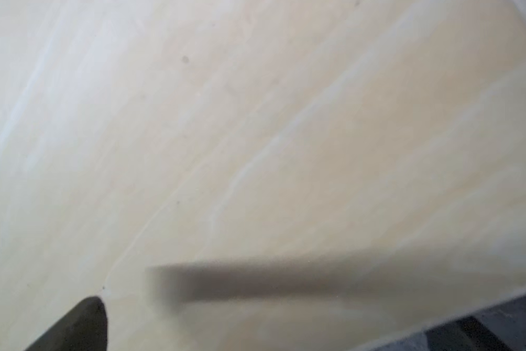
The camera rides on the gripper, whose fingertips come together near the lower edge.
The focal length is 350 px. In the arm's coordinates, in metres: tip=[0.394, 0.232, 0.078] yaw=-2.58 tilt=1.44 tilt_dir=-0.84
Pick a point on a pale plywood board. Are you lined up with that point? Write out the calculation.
Pale plywood board: pixel (137, 44)
Spot straight below the gripper: (272, 326)
Error right in the picture ≈ 0.025 m, after correcting for the viewing angle (in raw pixels, the point is left of the landing spot)
Error up in the picture ≈ 0.038 m
Picture right, in the arm's axes = (cos(yaw), sin(yaw)) = (cos(-2.58), sin(-2.58)) = (-0.846, -0.533)
Picture up, in the arm's axes = (-sin(yaw), cos(yaw)) = (0.533, -0.846)
Move = error right × picture right + error up × picture up = 0.025 × (-0.846, -0.533) + 0.038 × (0.533, -0.846) = (-0.001, -0.045) m
New position = tip + move = (0.394, 0.232) + (-0.001, -0.045) = (0.393, 0.187) m
Distance to move = √((-0.001)² + (-0.045)²) = 0.045 m
Lined up (within 0.02 m)? 0.045 ≥ 0.02, so no
